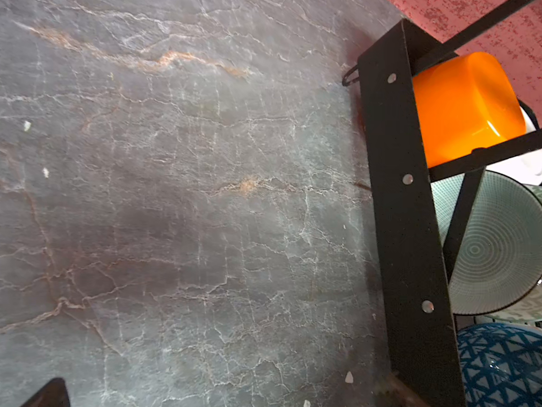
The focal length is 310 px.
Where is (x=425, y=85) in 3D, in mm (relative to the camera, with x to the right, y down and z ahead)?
(136, -99, 309)

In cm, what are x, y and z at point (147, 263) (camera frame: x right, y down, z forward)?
(-8.0, 3.6, 18.7)

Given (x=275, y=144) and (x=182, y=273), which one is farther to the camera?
(x=275, y=144)

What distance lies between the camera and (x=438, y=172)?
0.886ft

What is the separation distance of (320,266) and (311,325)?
0.047 meters

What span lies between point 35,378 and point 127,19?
233 millimetres

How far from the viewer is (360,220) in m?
0.321

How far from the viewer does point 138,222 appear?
191 millimetres

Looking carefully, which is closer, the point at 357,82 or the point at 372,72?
the point at 372,72

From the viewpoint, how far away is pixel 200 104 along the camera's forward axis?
24.5 centimetres

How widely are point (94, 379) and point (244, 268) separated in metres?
0.116

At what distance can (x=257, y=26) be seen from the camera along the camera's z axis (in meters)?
0.310

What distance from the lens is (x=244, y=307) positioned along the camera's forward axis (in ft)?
0.722

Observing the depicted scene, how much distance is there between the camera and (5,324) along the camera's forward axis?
0.136 meters

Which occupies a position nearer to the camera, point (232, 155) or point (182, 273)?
point (182, 273)

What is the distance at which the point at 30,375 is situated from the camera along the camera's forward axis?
0.449 feet

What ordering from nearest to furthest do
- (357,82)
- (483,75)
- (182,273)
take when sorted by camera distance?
1. (182,273)
2. (483,75)
3. (357,82)

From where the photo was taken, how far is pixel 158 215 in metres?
0.200

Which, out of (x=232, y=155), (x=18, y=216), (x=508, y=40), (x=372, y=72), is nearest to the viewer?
(x=18, y=216)

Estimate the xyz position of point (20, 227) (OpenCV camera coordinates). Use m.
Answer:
(-0.139, 0.012, 0.151)

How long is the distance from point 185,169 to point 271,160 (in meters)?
0.082

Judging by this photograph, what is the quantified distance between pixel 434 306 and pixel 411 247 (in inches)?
1.74

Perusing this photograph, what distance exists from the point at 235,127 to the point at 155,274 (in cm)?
13.2
